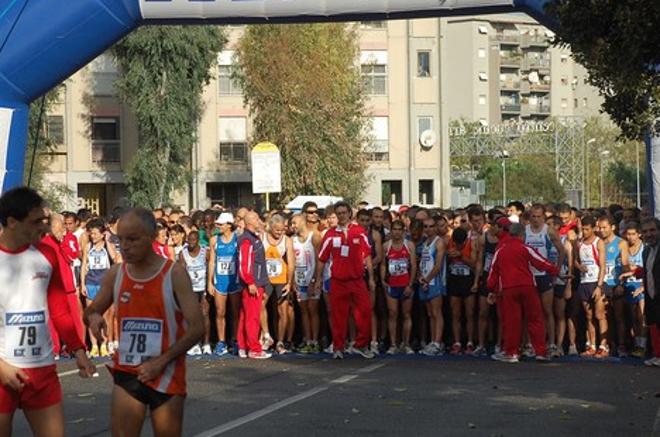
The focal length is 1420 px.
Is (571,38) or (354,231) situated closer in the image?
(571,38)

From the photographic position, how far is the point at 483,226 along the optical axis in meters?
20.4

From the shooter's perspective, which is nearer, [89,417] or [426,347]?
[89,417]

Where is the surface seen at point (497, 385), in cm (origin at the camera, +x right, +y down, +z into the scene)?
(182, 183, 1555)

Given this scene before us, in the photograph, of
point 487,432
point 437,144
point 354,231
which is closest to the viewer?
point 487,432

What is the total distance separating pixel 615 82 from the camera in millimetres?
14840

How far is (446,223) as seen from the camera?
65.3ft

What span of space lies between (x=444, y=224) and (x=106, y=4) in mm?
5663

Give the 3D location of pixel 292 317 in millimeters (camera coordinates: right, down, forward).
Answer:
(-535, 1423, 20344)

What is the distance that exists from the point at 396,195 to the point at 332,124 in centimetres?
1326

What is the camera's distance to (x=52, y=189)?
55002 mm

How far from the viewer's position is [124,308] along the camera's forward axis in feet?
24.8

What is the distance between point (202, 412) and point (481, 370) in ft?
17.4

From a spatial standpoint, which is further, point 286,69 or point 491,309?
point 286,69

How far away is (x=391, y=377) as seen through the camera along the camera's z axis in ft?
53.7

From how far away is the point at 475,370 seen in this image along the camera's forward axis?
1738cm

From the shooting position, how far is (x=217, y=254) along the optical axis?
20037 mm

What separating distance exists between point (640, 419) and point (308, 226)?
28.3 ft

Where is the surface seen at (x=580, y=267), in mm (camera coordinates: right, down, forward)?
(3391, 659, 19318)

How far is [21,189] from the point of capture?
25.3 ft

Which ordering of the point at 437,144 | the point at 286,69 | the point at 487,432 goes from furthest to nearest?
the point at 437,144 → the point at 286,69 → the point at 487,432

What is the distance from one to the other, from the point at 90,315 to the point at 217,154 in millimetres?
56192

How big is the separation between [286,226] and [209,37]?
3559 centimetres
